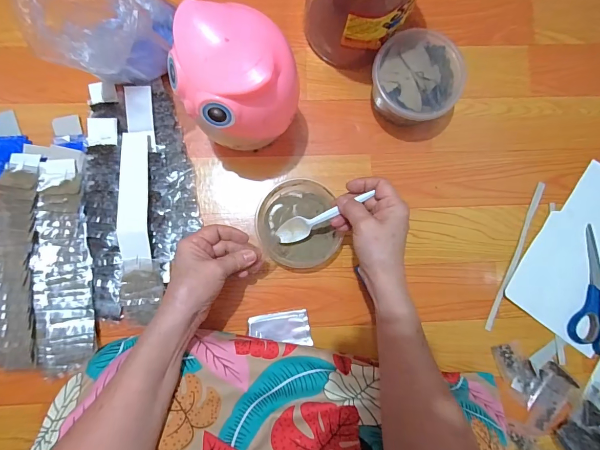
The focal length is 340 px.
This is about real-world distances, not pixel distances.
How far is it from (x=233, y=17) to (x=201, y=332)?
34.5 cm

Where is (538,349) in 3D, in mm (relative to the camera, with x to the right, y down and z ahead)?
(332, 173, 468)

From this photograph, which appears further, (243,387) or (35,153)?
(35,153)

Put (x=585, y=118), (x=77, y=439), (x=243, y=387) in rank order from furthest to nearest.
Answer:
(x=585, y=118), (x=243, y=387), (x=77, y=439)

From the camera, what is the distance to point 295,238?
17.30 inches

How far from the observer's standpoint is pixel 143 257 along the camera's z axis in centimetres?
43.1

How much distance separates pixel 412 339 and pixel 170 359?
0.24 meters

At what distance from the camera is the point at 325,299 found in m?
0.47

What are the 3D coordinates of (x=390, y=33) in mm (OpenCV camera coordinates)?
(115, -242, 423)

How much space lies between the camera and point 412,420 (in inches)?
12.34

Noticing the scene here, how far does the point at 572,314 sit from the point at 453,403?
0.946 feet

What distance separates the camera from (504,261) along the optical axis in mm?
476

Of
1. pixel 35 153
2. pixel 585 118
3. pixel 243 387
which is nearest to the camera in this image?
pixel 243 387

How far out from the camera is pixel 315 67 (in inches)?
19.33

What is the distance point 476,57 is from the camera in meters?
0.51

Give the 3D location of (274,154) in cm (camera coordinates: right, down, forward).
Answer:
(-3.6, -10.1, 48.1)

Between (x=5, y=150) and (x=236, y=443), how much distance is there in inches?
18.62

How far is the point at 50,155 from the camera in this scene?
442mm

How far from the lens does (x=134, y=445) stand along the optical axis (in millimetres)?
296

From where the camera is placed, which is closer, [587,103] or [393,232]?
[393,232]

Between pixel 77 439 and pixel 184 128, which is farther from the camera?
pixel 184 128

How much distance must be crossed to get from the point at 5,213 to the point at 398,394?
1.631 ft

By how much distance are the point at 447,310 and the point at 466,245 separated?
0.10m
